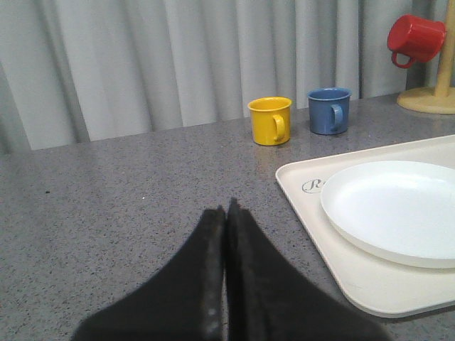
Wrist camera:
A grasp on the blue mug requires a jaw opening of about 6.7 centimeters.
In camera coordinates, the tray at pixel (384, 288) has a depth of 30.6 centimeters.
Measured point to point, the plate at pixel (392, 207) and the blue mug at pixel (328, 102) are 25.1 centimeters apart.
